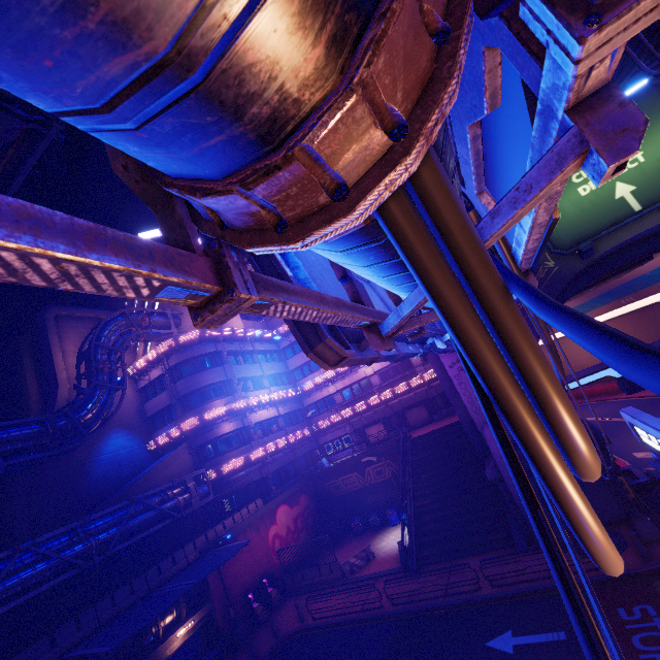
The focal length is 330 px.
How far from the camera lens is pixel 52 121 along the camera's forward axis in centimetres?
1207

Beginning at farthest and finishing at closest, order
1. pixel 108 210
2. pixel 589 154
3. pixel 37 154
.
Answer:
pixel 108 210 → pixel 37 154 → pixel 589 154

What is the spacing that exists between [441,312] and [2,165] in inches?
743

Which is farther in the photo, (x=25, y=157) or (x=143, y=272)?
(x=25, y=157)

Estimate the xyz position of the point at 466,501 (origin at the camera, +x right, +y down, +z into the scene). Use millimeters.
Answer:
(8954, 11252, 21625)

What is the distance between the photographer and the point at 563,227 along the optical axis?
1728 centimetres

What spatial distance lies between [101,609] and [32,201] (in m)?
57.7

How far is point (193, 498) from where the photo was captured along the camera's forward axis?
21.5 metres

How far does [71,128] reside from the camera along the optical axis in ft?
180

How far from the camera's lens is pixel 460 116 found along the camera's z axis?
9.66ft

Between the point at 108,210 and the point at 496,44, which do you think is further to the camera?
the point at 108,210

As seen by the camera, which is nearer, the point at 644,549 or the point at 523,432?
the point at 523,432

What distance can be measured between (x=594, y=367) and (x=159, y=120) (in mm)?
19305

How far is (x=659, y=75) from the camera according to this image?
834cm

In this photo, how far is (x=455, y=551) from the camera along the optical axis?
19609mm

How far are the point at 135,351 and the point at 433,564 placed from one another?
33080 millimetres

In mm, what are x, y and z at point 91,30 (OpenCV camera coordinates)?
(-526, -660, 727)

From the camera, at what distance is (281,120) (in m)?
1.10

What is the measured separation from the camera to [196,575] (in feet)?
56.3

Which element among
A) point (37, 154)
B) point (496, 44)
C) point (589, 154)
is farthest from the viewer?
point (37, 154)

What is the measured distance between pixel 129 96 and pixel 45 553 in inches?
825

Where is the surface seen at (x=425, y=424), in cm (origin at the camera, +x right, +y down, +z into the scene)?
(973, 962, 3366)

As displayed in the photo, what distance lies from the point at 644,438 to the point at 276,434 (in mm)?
29533
